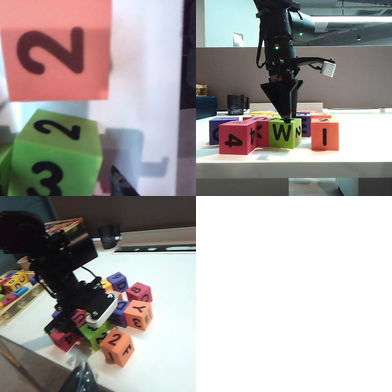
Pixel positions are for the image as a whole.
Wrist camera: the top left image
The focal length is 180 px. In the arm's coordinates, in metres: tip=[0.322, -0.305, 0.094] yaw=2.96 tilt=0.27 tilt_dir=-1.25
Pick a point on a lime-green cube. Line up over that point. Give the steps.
Lime-green cube: at (56, 157)
Where the gripper would land: (57, 162)
Gap right in the image ≈ 0.000 m
Gap up in the image ≈ 0.004 m
Image right, in the arm's axes = (cos(yaw), sin(yaw)) = (cos(2.96), sin(2.96)) = (-0.984, 0.181)
Image up, in the arm's axes = (-sin(yaw), cos(yaw)) = (-0.181, -0.984)
Move = gap right × image right + gap up × image up = 0.000 × (-0.984, 0.181) + 0.004 × (-0.181, -0.984) = (-0.001, -0.004) m
Goal = tip + move = (0.322, -0.305) + (-0.001, -0.004) = (0.321, -0.309) m
Distance to move = √((-0.001)² + (-0.004)²) = 0.004 m
Lined up before moving (within 0.02 m)? 0.004 < 0.02, so yes
